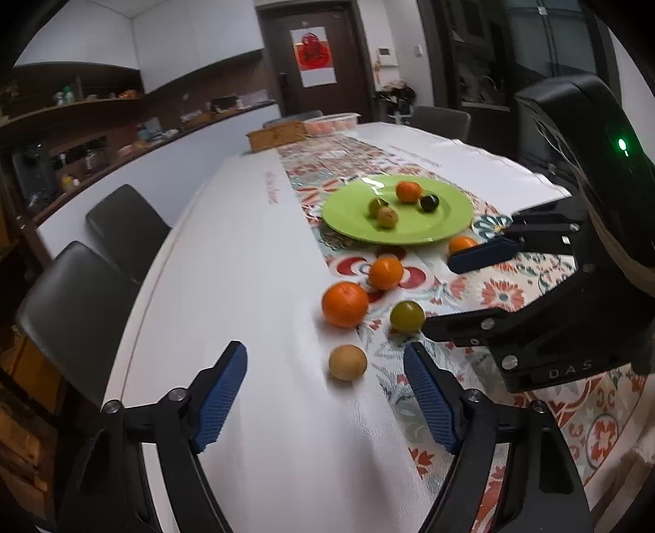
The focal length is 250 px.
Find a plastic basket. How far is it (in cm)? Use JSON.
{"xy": [332, 122], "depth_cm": 95.5}
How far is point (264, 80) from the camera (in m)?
1.65
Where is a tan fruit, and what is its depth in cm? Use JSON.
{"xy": [347, 362], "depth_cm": 16.8}
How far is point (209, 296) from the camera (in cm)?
28.8
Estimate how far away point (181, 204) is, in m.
1.51
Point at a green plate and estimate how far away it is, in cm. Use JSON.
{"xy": [352, 213], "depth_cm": 35.6}
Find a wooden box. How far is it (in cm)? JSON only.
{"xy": [276, 135], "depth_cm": 97.1}
